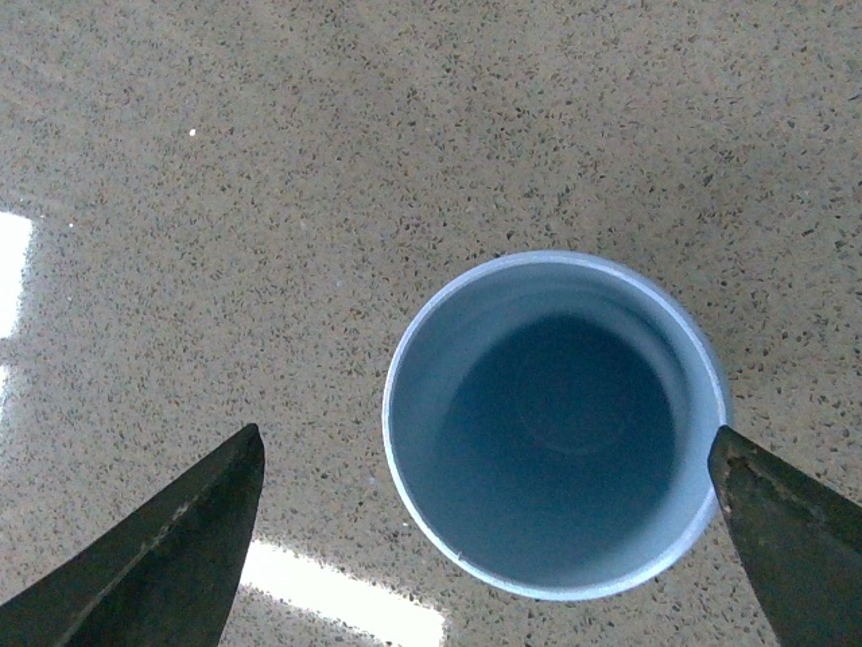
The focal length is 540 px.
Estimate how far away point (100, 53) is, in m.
0.319
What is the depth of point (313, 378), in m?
0.256
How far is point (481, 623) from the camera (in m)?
0.223
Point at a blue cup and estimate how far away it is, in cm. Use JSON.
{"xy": [558, 394], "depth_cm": 21.9}
